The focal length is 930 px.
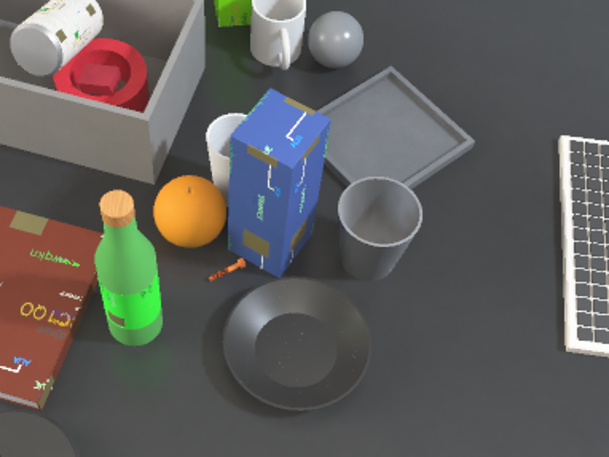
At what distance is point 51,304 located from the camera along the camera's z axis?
1.006m

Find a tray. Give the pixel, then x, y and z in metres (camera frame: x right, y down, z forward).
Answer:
(389,132), at (0.108, -0.121, 1.201)

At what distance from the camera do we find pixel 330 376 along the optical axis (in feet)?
3.298

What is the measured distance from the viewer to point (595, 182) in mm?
1166

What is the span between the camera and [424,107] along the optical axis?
1.226 meters

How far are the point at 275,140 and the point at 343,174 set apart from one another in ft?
0.803

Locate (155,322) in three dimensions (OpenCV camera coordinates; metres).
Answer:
(-0.160, 0.101, 0.995)

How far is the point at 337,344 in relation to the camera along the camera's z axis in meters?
1.029

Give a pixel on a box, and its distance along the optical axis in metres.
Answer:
[275,180], 0.930 metres

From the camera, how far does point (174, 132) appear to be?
116.7cm

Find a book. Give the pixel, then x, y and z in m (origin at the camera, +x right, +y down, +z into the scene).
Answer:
[11,308], at (-0.319, 0.086, 1.000)

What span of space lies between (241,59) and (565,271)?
498mm

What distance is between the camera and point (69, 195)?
111.4 cm

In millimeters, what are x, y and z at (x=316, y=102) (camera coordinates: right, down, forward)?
(15, -163, 1223)

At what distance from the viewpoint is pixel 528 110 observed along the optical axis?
124.3 centimetres

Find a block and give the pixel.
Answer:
(99, 80)
